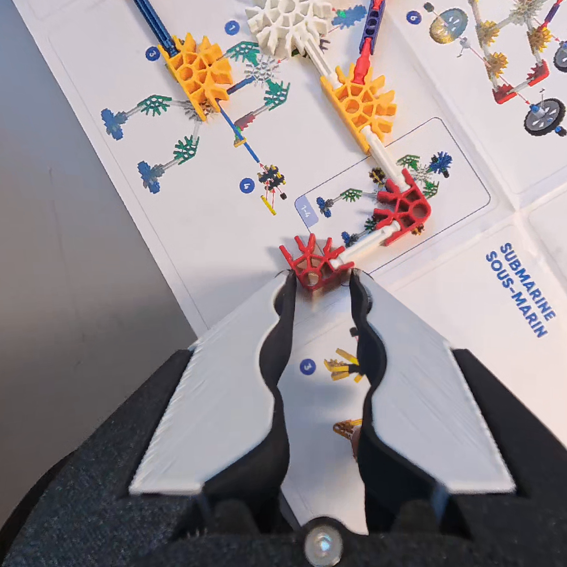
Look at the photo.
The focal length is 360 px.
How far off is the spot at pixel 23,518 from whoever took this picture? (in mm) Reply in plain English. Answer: The z-distance from the camera to the spot at pixel 23,518 is 148 millimetres.
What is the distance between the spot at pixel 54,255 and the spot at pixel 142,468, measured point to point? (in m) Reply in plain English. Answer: The real-world distance between the spot at pixel 54,255 and the spot at pixel 142,468 is approximately 0.144 metres.
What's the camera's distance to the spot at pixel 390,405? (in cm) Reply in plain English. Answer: The estimated depth of the spot at pixel 390,405 from the camera is 7.4 centimetres.
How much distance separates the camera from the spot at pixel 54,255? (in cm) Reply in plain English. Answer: The depth of the spot at pixel 54,255 is 18.1 centimetres.
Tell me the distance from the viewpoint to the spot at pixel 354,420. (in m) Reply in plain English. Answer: In camera coordinates, the spot at pixel 354,420 has a depth of 0.146 metres.
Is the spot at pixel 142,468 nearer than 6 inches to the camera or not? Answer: yes
